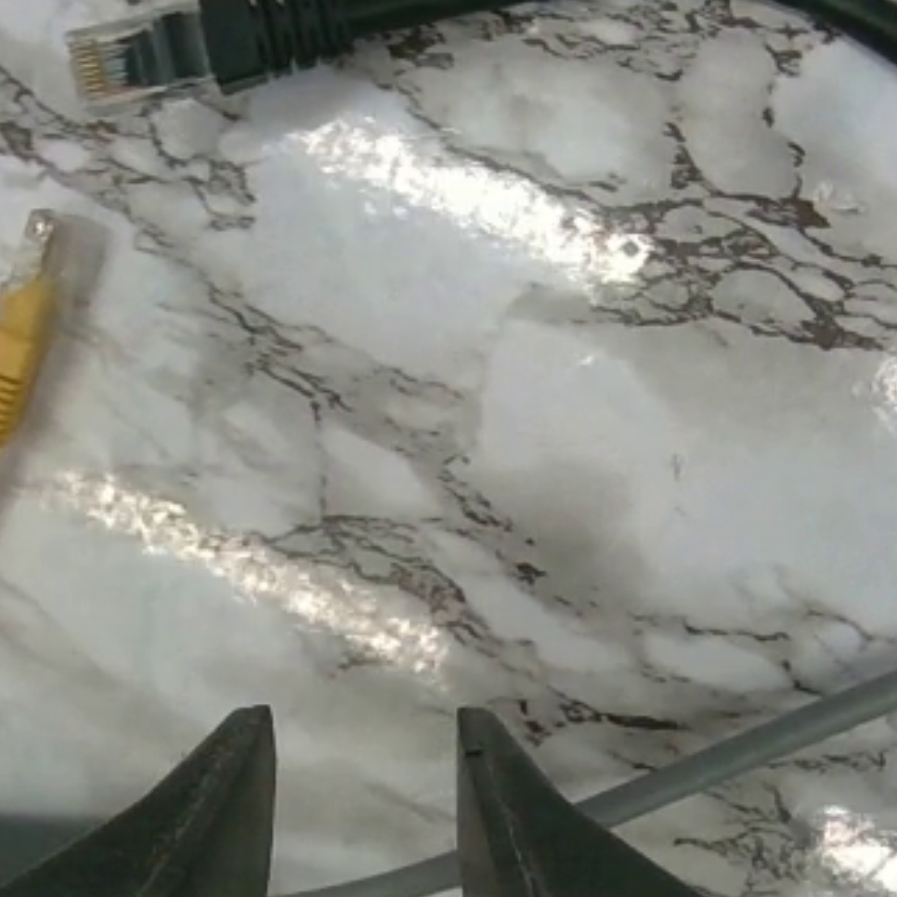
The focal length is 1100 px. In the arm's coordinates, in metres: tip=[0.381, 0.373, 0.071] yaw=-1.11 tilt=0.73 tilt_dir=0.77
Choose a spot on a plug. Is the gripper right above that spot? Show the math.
Plug: at (15, 330)
Where the gripper would land: (445, 645)
Error right in the picture ≈ -0.074 m
Error up in the picture ≈ 0.057 m
Picture right, in the arm's axes = (cos(yaw), sin(yaw)) = (cos(-1.11), sin(-1.11)) = (0.445, -0.896)
Picture up, in the arm's axes = (-sin(yaw), cos(yaw)) = (0.896, 0.445)
Move = error right × picture right + error up × picture up = -0.074 × (0.445, -0.896) + 0.057 × (0.896, 0.445) = (0.018, 0.092) m
Goal = tip + move = (0.381, 0.373) + (0.018, 0.092) = (0.399, 0.465) m
Distance to move = √(0.018² + 0.092²) = 0.094 m
Lined up (within 0.02 m)? 0.094 ≥ 0.02, so no
